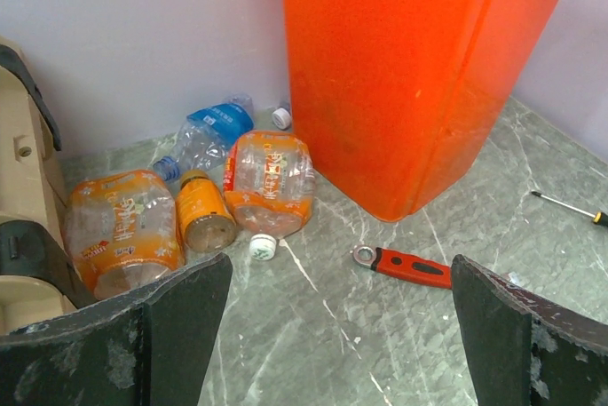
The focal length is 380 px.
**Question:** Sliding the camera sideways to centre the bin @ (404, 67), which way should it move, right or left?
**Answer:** Right

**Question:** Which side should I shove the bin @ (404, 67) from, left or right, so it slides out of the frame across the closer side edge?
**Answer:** Left

